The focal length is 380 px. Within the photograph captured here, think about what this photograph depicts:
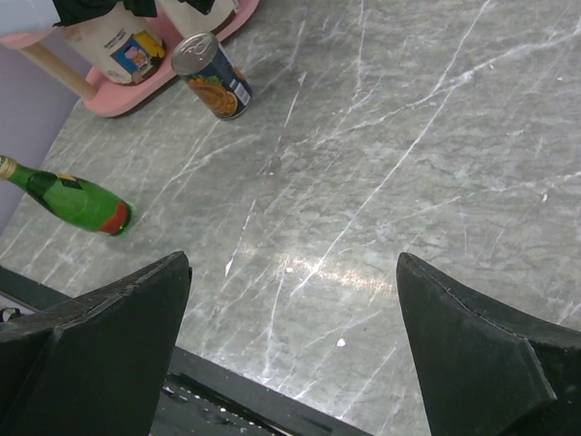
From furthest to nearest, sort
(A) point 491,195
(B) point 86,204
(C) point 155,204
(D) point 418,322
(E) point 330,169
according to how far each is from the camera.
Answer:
1. (C) point 155,204
2. (B) point 86,204
3. (E) point 330,169
4. (A) point 491,195
5. (D) point 418,322

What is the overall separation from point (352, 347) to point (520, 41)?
1.407 feet

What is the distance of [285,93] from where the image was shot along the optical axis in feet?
1.898

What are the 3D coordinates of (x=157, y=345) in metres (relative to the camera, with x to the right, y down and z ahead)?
(-0.041, 0.039, 0.118)

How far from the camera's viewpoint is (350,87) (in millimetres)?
535

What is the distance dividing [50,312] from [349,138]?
0.454 meters

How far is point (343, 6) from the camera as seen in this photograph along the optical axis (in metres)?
0.602

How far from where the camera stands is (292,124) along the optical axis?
0.550 m

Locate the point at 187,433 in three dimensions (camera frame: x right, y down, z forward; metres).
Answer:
(-0.119, 0.249, 0.440)

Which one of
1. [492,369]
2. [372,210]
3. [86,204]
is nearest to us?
[492,369]

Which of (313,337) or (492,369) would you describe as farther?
(313,337)

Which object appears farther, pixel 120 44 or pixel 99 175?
pixel 99 175

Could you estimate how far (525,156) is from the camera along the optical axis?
1.336ft

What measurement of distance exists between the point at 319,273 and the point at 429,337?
34.4cm

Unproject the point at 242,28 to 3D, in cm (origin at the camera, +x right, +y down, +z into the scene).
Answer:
(-8.6, -33.8, 67.6)

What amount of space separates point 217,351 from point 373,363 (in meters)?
0.189

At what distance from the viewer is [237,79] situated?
55.7 cm

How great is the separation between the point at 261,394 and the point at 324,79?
43.3 centimetres

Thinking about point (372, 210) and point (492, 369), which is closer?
point (492, 369)

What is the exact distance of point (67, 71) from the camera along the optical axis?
0.671 meters

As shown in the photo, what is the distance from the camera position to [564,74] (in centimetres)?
42.4

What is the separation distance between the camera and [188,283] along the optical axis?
0.149m

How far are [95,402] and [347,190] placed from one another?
1.359 ft
